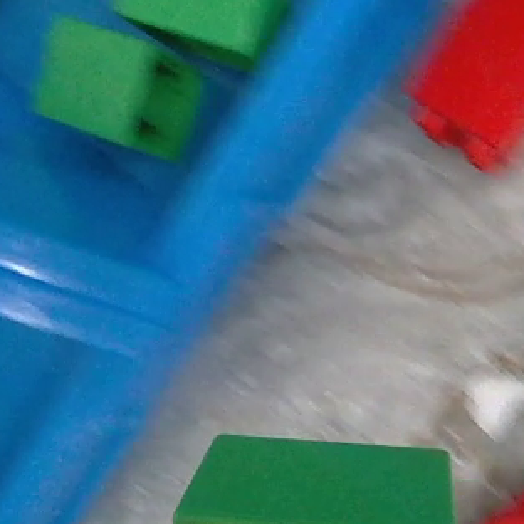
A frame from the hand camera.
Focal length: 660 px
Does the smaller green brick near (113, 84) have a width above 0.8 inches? Yep.
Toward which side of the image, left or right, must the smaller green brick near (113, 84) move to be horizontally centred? right
